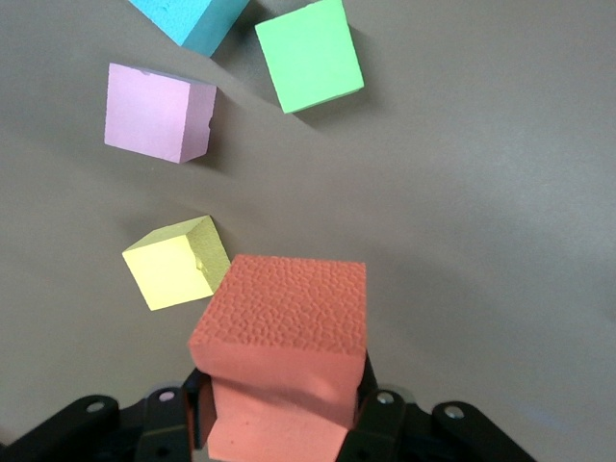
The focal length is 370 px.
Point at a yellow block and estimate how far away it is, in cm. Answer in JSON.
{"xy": [178, 262], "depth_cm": 31.6}
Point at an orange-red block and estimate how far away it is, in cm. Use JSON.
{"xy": [284, 337], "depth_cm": 11.8}
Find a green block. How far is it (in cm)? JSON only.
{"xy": [308, 56], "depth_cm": 25.3}
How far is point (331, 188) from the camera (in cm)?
34.3
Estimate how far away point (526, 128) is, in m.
0.31
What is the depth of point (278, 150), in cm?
33.6
